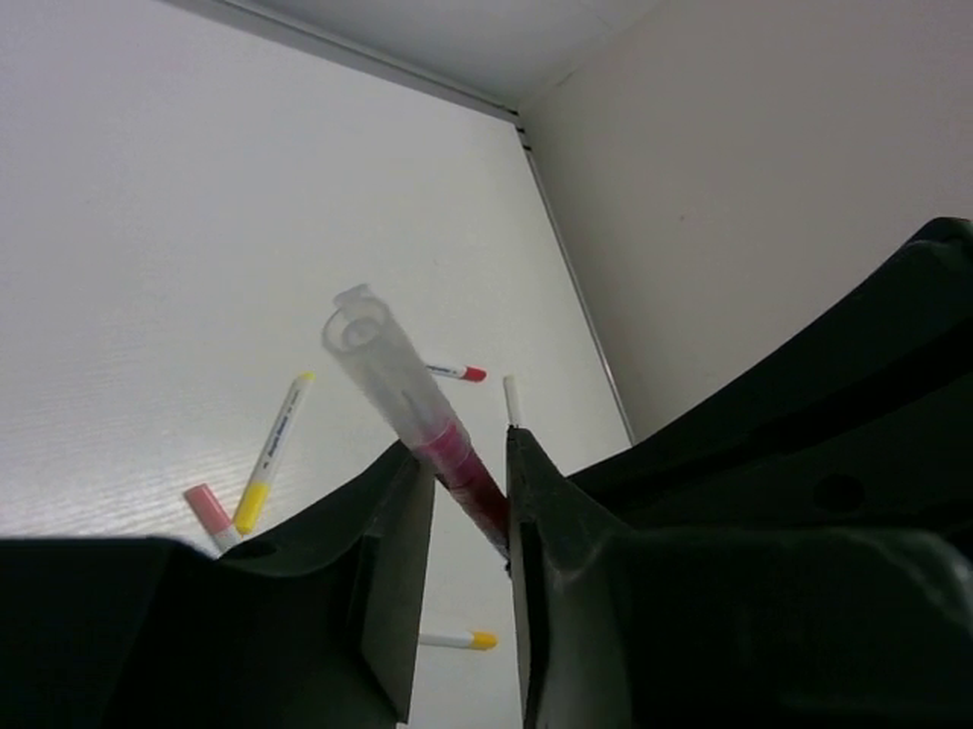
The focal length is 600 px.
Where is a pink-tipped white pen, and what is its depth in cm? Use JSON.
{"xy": [201, 500], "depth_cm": 35.8}
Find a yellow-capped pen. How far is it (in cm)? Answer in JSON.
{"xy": [259, 486], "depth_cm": 38.8}
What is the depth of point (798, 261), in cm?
74.6
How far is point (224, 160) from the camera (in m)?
0.453
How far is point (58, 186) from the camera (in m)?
0.356
